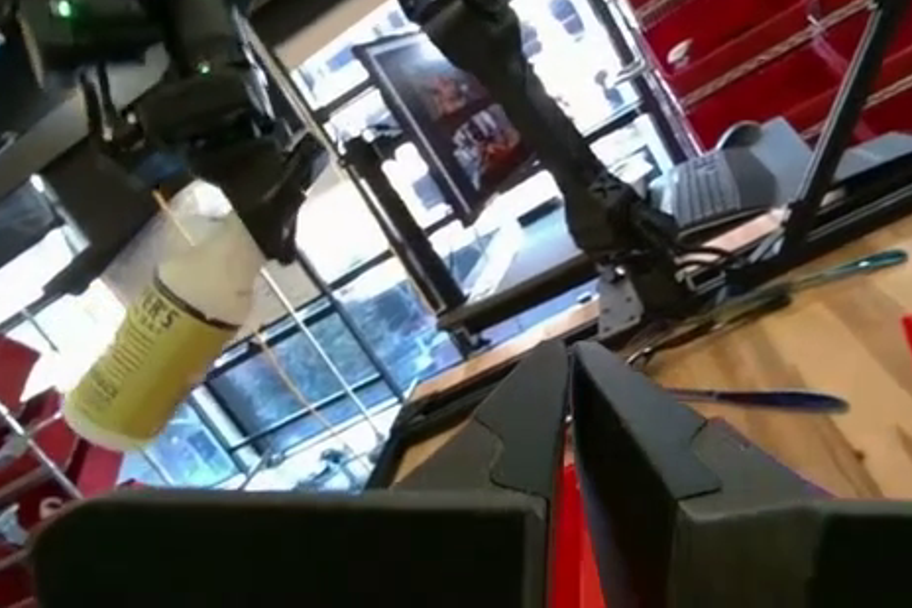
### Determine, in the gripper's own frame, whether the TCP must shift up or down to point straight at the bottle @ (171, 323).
down

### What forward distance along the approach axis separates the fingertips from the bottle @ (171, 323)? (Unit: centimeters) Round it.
29

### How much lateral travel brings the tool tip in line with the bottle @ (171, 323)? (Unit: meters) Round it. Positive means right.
-0.24

